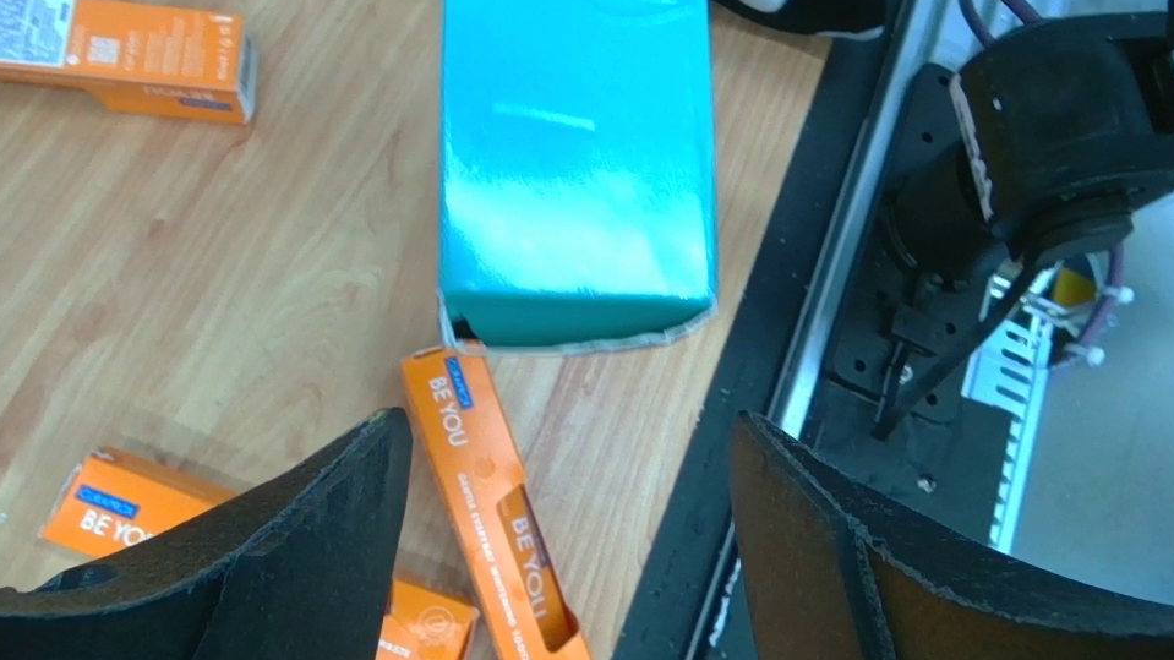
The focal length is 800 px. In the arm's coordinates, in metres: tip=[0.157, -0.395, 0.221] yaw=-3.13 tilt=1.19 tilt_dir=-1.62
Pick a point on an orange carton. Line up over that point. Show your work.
Orange carton: at (506, 558)
Going straight down, the gripper lands at: (500, 517)
Gap right in the picture: about 0.003 m
Gap up in the picture: about -0.016 m
Picture right, in the arm's axes = (cos(yaw), sin(yaw)) = (cos(-3.13), sin(-3.13)) = (-1.000, -0.012)
Picture up, in the arm's axes = (-sin(yaw), cos(yaw)) = (0.012, -1.000)
Move = gap right * picture right + gap up * picture up = 0.003 * (-1.000, -0.012) + (-0.016) * (0.012, -1.000) = (-0.003, 0.016) m
Target = tip + move = (0.157, -0.395) + (-0.003, 0.016) = (0.154, -0.379) m
Length of the move = sqrt((-0.003)^2 + 0.016^2) = 0.016 m
Already lined up (within 0.02 m)? 0.016 < 0.02, so yes
